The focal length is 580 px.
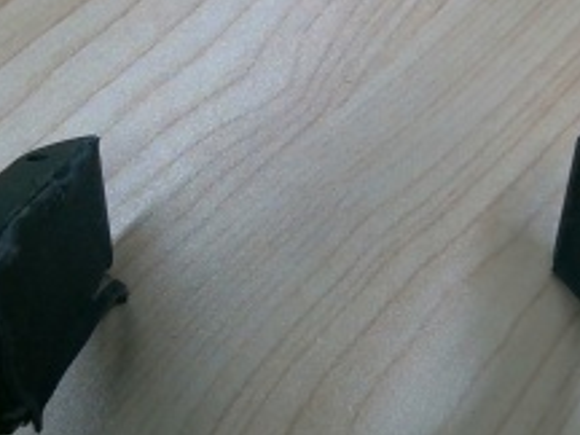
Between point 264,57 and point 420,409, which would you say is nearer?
point 420,409

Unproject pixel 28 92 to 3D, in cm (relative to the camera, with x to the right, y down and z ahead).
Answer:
(-5.2, -2.5, 11.4)

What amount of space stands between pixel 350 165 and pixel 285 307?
0.029m

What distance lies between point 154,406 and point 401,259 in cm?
4.7

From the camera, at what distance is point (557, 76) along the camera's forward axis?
115 millimetres

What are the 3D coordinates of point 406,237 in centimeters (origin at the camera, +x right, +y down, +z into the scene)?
(2.0, 0.3, 10.3)

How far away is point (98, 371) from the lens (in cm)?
9.4

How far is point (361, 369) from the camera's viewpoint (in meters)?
0.094

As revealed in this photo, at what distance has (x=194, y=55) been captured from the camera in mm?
117

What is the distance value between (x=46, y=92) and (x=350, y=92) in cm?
6.0

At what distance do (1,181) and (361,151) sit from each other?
62mm

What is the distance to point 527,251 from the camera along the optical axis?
10.2cm

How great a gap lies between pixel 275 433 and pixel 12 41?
0.093 meters

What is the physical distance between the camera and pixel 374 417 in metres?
0.092

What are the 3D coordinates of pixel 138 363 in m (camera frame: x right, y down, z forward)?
(-0.024, 0.023, 0.095)

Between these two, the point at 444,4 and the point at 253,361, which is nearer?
the point at 253,361

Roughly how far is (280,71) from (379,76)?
0.065 feet

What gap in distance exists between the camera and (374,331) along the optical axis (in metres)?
0.097

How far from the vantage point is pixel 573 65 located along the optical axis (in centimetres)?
11.6

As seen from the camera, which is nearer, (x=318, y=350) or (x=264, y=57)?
(x=318, y=350)

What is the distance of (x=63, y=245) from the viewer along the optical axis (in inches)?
2.96
